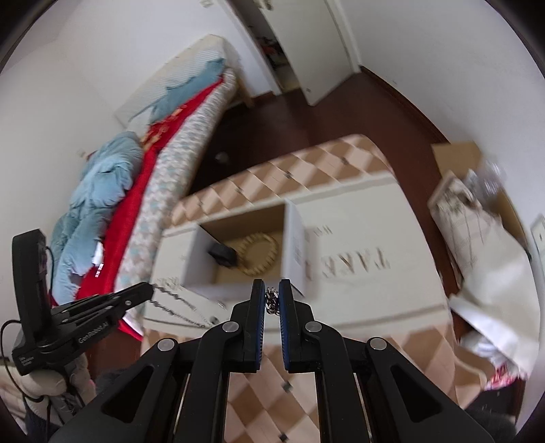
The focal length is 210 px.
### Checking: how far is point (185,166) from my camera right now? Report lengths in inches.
roughly 31 in

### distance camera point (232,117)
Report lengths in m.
roughly 2.02 m

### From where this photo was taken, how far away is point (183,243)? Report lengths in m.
roughly 0.47 m

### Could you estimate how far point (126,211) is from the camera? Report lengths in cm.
roughly 65 cm

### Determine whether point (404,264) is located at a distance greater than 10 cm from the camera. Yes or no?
yes

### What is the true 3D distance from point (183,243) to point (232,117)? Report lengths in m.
roughly 2.02 m

